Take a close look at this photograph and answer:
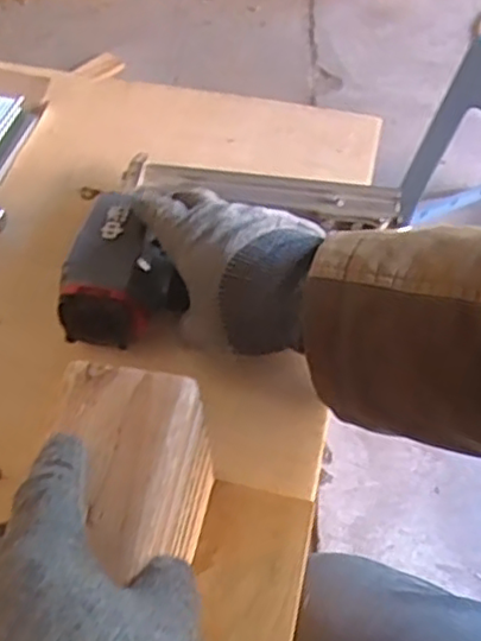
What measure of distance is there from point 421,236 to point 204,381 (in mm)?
180

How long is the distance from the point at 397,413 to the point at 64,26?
59.48 inches

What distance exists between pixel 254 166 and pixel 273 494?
0.977 ft

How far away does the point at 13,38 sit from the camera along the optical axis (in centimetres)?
163.4

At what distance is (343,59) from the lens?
155.1 centimetres

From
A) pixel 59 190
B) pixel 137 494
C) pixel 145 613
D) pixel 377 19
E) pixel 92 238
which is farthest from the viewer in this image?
pixel 377 19

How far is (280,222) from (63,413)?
183 millimetres

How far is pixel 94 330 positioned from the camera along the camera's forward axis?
49.1 centimetres

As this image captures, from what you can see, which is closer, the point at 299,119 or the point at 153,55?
the point at 299,119

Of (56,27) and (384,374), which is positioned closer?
(384,374)

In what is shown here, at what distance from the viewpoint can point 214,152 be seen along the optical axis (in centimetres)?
62.8

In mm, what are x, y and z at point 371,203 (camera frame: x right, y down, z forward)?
(94, -85, 557)

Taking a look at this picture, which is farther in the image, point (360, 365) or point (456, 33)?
point (456, 33)

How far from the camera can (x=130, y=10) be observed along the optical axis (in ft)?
5.47

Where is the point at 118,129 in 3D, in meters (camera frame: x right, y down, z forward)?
(-0.106, -0.163, 0.633)

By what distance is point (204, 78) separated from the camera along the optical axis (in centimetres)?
155.1

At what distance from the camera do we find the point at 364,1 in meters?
1.61

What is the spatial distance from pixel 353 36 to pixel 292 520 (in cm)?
135.4

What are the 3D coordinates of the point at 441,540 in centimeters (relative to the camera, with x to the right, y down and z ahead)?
(27.6, 30.6, 104.2)

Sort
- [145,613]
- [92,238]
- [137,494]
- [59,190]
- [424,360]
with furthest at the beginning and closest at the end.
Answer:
[59,190], [92,238], [424,360], [137,494], [145,613]

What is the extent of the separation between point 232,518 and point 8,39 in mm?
1512

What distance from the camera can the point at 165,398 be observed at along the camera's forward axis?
1.127ft

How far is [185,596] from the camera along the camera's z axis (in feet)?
0.91
